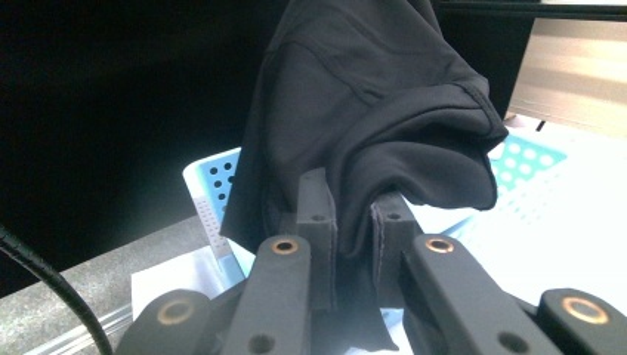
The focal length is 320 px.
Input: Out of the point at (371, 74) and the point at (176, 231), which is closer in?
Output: The point at (371, 74)
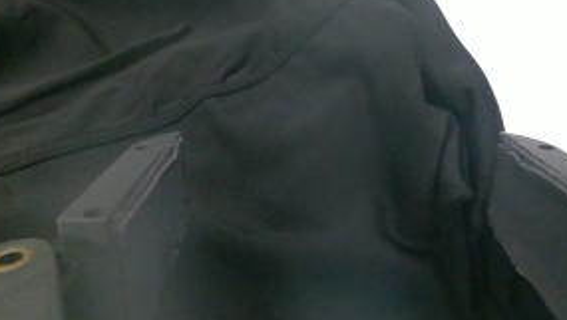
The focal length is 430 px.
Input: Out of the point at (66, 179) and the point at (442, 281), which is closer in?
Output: The point at (442, 281)
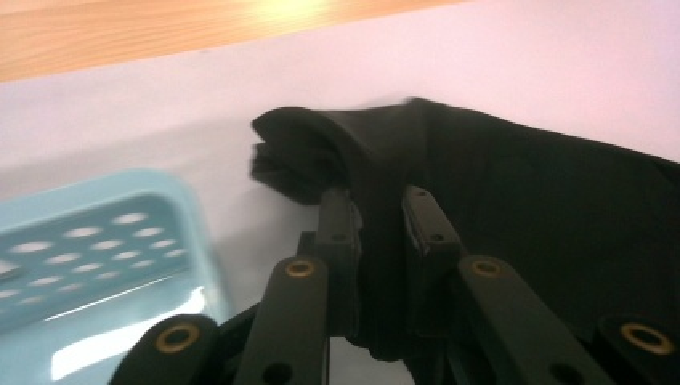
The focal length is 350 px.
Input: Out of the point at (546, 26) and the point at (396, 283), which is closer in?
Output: The point at (396, 283)
